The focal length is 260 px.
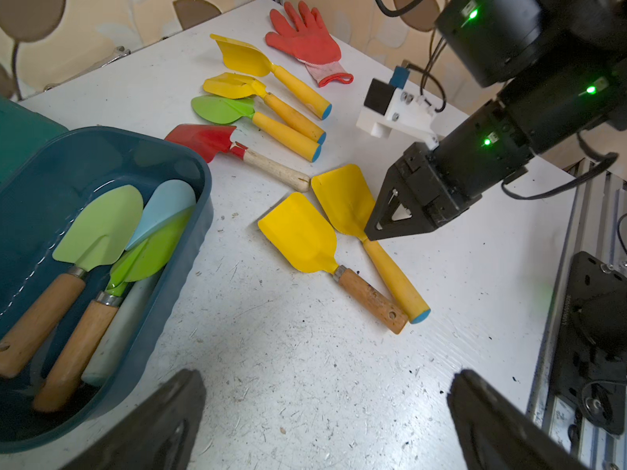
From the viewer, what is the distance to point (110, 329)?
0.750 ft

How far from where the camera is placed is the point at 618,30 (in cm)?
12.7

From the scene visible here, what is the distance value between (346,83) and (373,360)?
16.88 inches

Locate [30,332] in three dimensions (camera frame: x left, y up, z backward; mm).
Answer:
(228, -74, -226)

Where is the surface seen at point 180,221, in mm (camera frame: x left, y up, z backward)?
(137, 13, -281)

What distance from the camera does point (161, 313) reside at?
236 mm

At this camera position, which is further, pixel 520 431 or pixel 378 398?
pixel 378 398

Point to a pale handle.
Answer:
[122, 332]

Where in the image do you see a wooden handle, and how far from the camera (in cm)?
[151,252], 25.4 cm

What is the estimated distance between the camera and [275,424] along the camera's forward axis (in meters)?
0.238

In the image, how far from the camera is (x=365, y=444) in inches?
9.28

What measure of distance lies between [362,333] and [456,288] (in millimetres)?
133

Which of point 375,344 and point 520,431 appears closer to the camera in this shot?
point 520,431

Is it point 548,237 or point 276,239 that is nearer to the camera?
point 276,239

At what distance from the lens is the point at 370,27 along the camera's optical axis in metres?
0.552

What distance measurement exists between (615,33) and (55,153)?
0.427 metres

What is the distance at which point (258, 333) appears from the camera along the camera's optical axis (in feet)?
0.888

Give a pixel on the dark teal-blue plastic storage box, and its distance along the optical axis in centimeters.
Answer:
(86, 162), 29.0 centimeters

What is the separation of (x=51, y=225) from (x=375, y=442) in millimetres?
368

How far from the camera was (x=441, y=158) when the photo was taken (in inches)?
8.76
